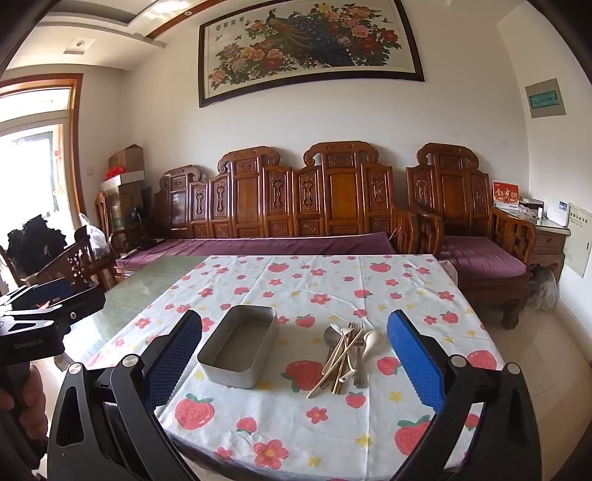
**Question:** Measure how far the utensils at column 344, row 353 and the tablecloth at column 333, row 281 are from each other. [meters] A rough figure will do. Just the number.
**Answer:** 0.3

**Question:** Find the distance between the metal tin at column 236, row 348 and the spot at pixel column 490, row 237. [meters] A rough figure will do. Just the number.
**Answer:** 1.7

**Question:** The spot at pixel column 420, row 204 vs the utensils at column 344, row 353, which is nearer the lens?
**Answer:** utensils at column 344, row 353

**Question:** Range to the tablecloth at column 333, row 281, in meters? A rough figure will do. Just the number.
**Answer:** 0.7

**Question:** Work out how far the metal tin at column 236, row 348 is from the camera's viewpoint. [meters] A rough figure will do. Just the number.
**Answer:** 0.5

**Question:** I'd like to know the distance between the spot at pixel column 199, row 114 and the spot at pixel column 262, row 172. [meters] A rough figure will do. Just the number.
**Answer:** 0.8

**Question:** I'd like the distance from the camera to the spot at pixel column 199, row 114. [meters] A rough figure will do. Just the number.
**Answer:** 1.6

